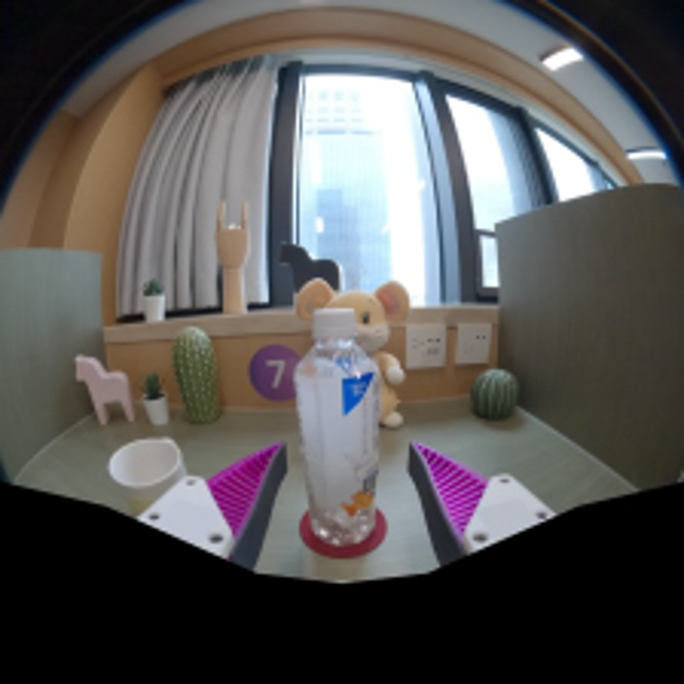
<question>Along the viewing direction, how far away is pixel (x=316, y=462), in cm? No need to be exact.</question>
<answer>Maybe 18 cm.</answer>
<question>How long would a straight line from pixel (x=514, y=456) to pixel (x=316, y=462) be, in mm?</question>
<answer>Roughly 313 mm in a straight line.</answer>
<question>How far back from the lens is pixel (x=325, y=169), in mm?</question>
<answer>Pixel (x=325, y=169) sits about 1042 mm away.</answer>
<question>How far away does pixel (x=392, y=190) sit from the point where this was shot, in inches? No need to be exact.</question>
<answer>About 43 in.</answer>
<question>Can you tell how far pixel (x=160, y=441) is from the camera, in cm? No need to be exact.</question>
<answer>Roughly 23 cm from the viewpoint.</answer>
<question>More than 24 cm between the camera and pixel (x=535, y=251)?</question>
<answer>Yes.</answer>
